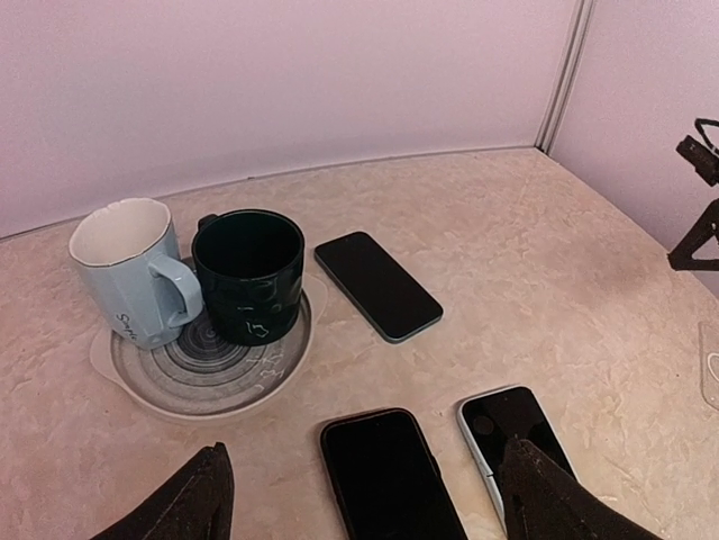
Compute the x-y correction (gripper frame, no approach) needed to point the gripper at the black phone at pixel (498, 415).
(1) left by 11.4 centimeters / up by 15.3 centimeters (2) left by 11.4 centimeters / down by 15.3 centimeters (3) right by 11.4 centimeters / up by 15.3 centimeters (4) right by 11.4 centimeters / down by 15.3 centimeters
4
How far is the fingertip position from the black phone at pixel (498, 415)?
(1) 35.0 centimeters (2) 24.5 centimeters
2
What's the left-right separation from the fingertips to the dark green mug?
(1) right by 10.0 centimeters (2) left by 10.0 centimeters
2
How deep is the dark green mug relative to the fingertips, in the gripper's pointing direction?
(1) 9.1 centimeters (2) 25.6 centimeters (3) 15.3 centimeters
2
